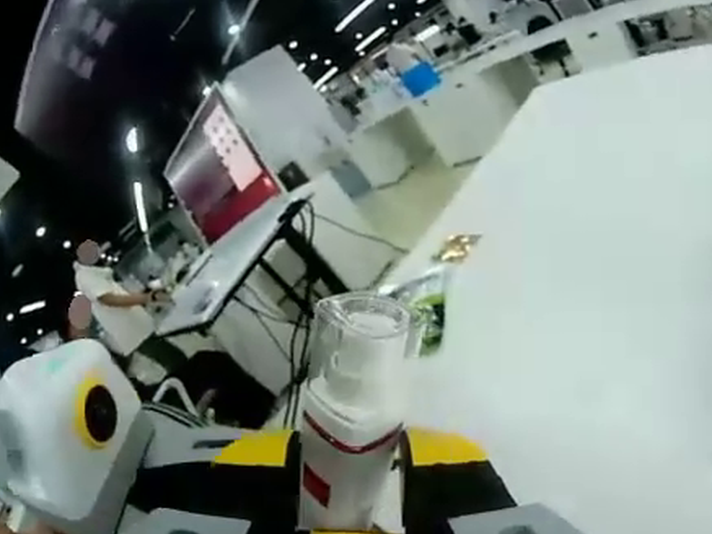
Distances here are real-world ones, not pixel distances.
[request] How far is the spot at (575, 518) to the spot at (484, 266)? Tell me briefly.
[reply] Close to 0.32 m.
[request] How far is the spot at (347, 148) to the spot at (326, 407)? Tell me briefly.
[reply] Close to 3.89 m.
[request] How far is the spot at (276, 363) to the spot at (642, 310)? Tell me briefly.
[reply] Close to 1.73 m.
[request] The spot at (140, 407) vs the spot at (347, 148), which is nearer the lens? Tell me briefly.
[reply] Looks like the spot at (140, 407).
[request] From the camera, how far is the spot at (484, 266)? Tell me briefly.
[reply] Somewhere near 0.42 m.
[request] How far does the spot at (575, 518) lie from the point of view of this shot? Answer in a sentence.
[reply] It's 0.14 m away.
